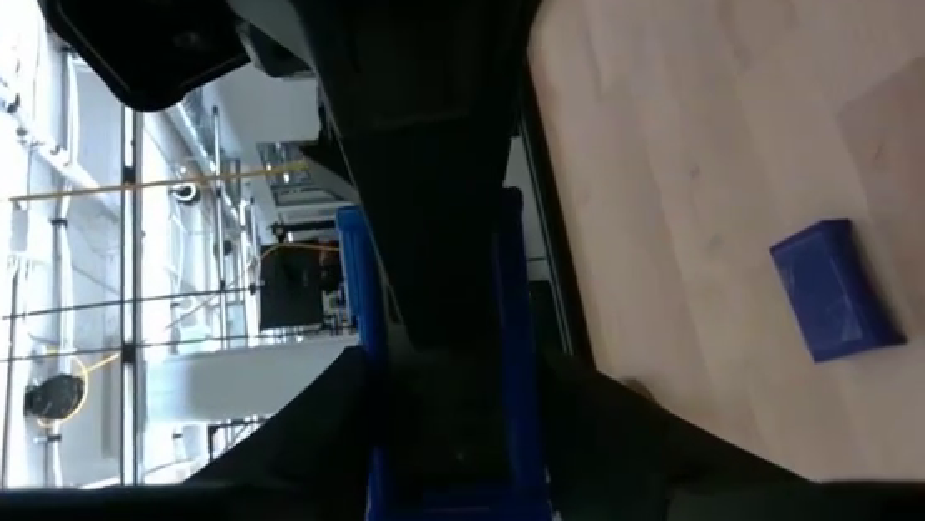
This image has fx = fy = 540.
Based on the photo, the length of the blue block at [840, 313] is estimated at 6.0cm.
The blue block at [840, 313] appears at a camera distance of 24.4cm.
